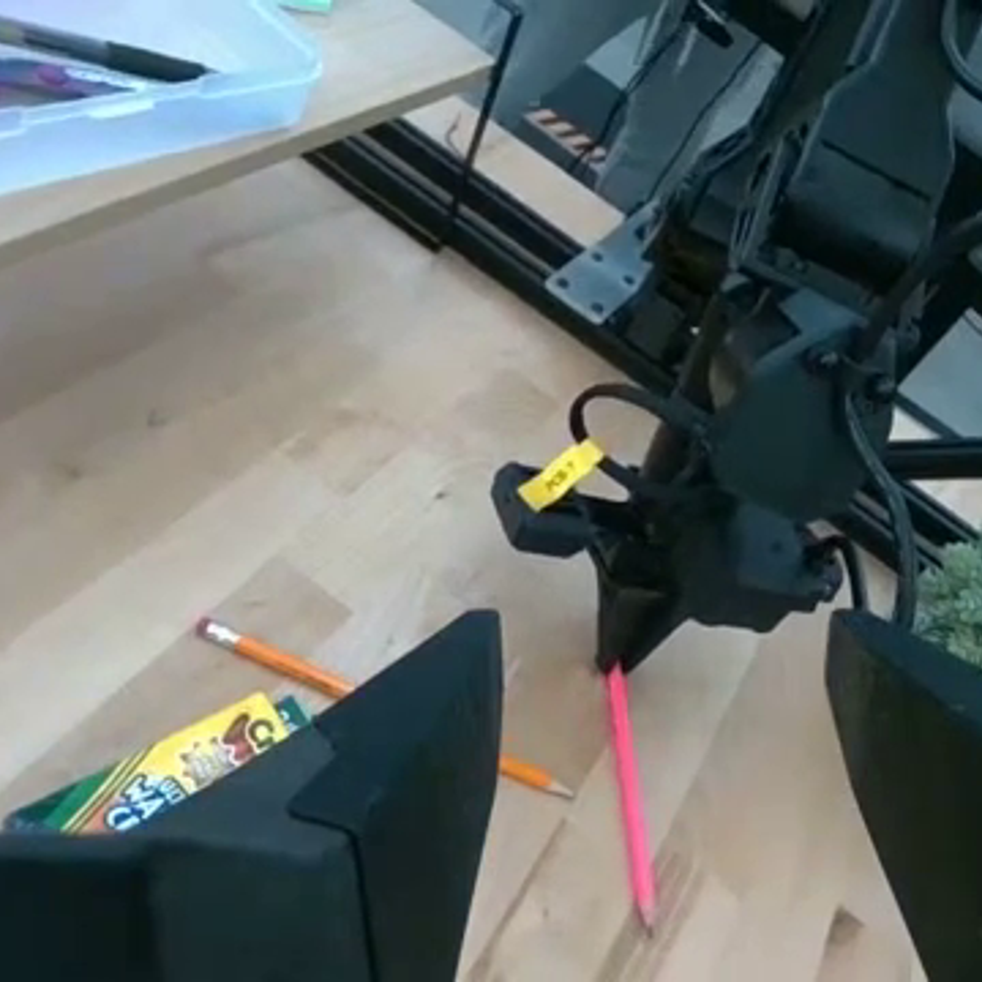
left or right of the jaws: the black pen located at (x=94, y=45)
left

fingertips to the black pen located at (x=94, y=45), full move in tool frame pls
20.9 cm left, 10.7 cm up, 29.1 cm forward

